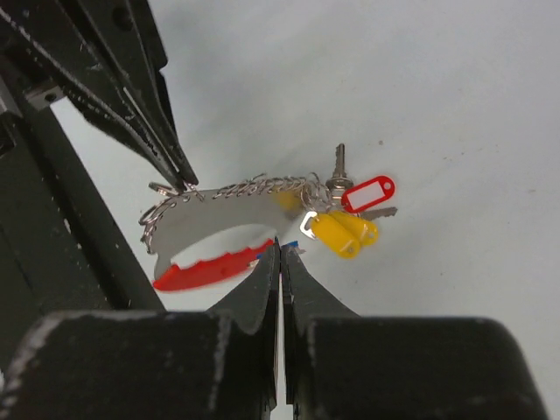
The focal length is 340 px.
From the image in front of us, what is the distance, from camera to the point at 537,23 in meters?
0.311

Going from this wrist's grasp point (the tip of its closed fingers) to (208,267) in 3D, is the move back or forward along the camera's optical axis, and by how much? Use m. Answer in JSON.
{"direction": "forward", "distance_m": 0.087}

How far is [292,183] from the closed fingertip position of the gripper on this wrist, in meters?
0.123

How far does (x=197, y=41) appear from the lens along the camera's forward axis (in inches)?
13.74

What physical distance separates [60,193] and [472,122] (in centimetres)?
40.6

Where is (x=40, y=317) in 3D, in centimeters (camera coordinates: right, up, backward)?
(-22.8, -9.8, -31.7)

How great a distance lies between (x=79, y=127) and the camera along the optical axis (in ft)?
1.153

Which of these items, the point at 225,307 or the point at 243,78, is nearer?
the point at 225,307

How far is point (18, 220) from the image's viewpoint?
338 mm

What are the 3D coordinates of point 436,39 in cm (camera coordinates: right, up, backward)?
(14.4, 16.3, -32.0)

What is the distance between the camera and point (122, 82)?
152mm

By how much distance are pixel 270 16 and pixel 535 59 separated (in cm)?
25.1

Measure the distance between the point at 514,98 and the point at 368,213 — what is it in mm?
167

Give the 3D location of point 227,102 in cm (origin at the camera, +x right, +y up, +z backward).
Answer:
(-5.6, 10.8, -33.5)

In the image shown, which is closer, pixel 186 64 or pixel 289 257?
pixel 289 257

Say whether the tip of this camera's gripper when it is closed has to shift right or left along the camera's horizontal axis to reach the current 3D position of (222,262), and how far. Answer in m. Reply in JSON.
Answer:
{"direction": "left", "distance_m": 0.043}

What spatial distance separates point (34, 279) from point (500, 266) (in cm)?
42.4

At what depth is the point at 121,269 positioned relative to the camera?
1.080 ft

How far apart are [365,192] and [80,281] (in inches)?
10.96

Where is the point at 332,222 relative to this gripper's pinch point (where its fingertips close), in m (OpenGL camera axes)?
(0.042, 0.008, -0.141)

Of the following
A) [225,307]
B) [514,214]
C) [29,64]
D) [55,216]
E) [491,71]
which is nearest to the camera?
[225,307]

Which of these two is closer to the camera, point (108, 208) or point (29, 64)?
point (29, 64)

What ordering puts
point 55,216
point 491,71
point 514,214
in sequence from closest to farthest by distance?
point 514,214 → point 491,71 → point 55,216

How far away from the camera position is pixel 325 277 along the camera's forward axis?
0.298 metres

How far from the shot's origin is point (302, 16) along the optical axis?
34.0 cm

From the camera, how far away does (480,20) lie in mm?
318

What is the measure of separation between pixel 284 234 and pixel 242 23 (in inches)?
8.65
